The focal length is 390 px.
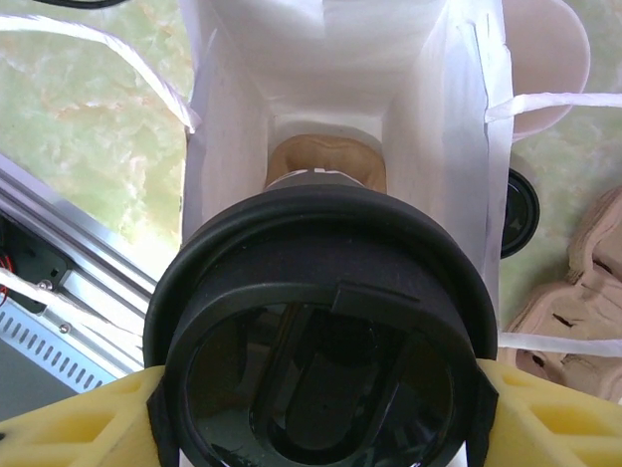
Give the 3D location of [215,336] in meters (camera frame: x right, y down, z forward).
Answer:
(-0.020, 0.021, 0.080)

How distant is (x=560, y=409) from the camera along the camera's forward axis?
6.9cm

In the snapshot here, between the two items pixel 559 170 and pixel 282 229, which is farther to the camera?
pixel 559 170

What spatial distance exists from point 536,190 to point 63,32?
523mm

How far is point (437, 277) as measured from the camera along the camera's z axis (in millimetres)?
93

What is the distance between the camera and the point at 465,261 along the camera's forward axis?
0.092 m

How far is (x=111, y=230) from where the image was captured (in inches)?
16.42

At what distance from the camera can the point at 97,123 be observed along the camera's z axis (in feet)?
1.358

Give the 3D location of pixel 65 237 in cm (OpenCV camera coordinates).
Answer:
(-26.9, 0.4, 42.2)

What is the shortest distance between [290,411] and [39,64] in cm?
49.1

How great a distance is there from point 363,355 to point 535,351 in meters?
0.367

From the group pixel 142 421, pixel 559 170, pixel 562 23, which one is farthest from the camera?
pixel 559 170

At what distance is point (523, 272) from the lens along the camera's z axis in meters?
0.389

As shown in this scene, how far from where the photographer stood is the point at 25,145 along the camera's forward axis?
0.420m

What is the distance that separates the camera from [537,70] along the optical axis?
0.842 ft

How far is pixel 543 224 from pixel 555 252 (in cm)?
3.1

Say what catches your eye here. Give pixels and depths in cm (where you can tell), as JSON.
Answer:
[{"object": "brown cardboard insert", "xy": [326, 158]}, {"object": "takeout coffee", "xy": [321, 333], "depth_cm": 8.0}, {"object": "loose black lid", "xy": [518, 213], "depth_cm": 33.8}, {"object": "white paper bag", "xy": [431, 123]}]

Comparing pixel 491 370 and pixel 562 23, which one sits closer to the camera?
pixel 491 370
